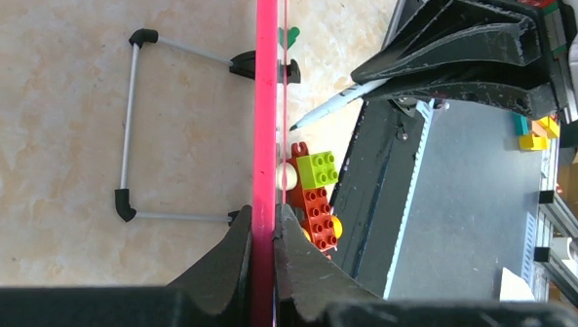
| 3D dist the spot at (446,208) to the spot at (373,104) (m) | 0.204 |
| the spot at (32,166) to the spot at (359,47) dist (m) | 0.409 |
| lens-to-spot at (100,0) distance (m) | 0.325 |
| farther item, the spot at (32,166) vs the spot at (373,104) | spot at (373,104) |
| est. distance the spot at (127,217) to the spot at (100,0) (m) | 0.174 |
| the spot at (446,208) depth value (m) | 0.626 |
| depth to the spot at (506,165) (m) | 0.785 |
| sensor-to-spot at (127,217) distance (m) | 0.312 |
